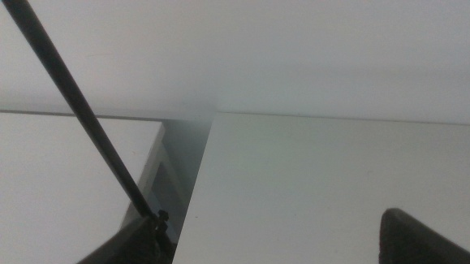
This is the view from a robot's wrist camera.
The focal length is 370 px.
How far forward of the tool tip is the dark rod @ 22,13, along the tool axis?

About 9.0 inches

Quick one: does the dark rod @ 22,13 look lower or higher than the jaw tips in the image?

Higher

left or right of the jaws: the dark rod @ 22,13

Left

